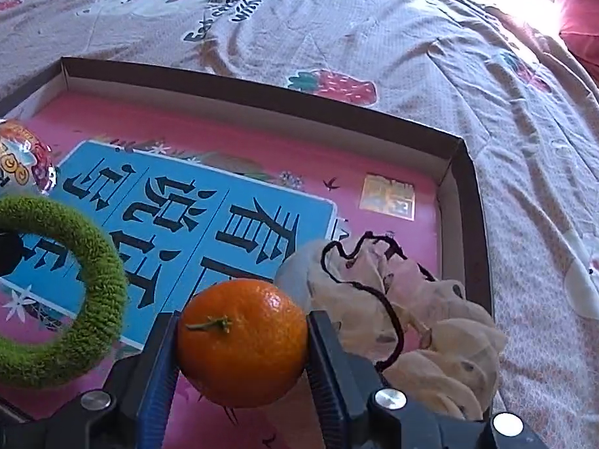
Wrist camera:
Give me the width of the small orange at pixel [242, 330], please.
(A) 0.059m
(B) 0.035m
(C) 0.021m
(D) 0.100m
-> B
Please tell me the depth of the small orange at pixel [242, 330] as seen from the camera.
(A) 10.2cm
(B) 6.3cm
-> A
